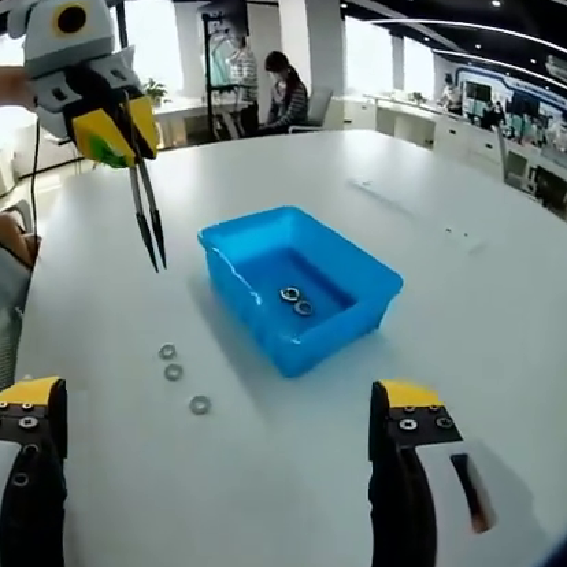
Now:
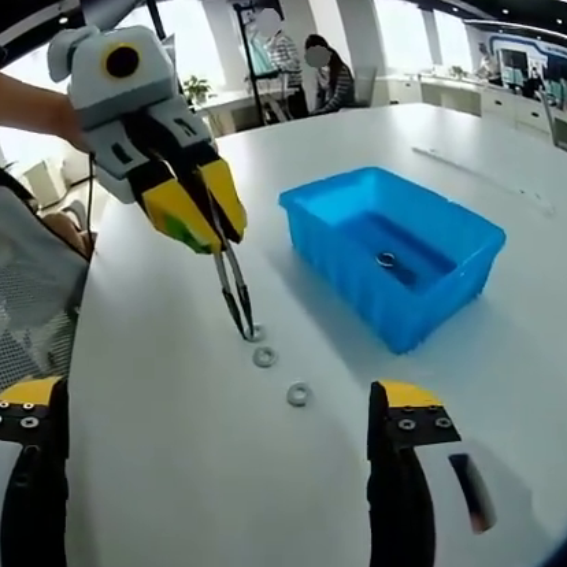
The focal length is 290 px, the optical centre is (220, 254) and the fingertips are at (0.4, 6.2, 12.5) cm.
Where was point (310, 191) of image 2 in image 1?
[228, 228]
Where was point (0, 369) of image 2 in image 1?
out of view
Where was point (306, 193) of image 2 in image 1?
[224, 230]
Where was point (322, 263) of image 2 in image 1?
[231, 293]
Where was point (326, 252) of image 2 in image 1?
[235, 285]
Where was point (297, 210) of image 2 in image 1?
[213, 247]
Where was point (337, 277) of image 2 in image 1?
[242, 307]
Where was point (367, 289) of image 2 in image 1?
[264, 321]
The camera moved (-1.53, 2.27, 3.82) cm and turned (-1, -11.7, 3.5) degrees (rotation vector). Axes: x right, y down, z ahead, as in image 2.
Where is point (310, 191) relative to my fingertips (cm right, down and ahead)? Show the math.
Same point in image 1: (228, 228)
Lens distortion: too large to triangulate
Depth: about 25.4 cm
Right of the camera: about 8.2 cm
Down from the camera: about -5.9 cm
From the fingertips = (right, down, depth) - fingertips = (8.2, -5.9, 25.4) - (0.4, 6.2, 12.5) = (7.8, -12.1, 12.9) cm
Would closing now pinch that exact spot? no
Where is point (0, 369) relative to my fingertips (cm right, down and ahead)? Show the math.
Same point in image 1: out of view, so can't triangulate
Depth: about 17.5 cm
Right of the camera: about -18.3 cm
Down from the camera: about 9.5 cm
From the fingertips = (right, down, depth) - fingertips = (-18.3, 9.5, 17.5) - (0.4, 6.2, 12.5) = (-18.7, 3.3, 5.0) cm
Would closing now pinch that exact spot? no
